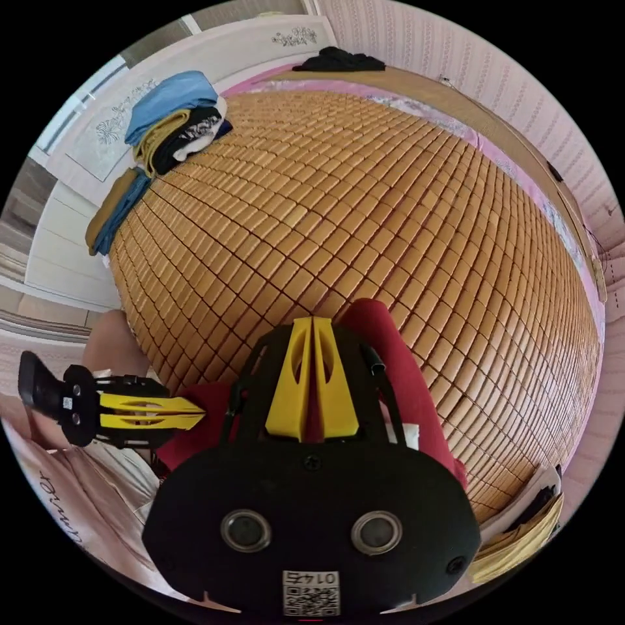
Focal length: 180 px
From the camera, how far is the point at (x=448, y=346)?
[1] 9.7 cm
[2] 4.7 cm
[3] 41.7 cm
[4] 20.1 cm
4
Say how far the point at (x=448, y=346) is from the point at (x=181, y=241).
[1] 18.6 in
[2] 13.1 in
1
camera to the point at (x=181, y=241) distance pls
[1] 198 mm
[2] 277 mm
2
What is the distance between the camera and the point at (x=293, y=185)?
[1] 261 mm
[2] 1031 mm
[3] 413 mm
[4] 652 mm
1
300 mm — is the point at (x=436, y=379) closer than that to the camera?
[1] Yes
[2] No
1
